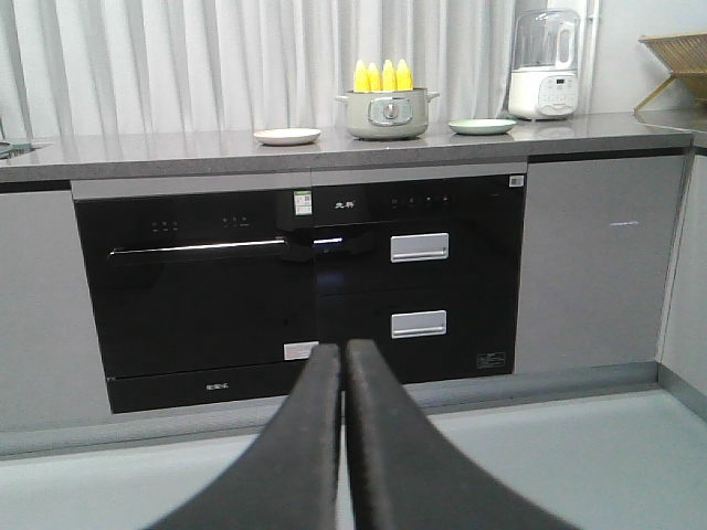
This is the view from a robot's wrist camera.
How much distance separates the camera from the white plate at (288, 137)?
59.0 in

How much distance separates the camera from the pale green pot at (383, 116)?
58.9 in

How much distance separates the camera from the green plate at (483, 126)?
62.0 in

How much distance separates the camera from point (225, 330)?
59.7 in

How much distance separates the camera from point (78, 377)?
59.0 in

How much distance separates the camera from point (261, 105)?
77.2 in

